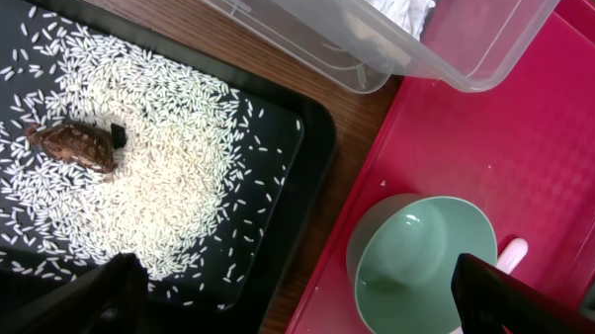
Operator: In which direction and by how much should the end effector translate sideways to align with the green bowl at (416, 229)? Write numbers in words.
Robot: right: one hundred one millimetres
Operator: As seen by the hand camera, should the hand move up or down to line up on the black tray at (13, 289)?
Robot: down
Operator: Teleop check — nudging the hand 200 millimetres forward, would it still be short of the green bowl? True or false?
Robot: false
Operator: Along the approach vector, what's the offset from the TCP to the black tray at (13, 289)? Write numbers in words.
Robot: seventy-seven millimetres
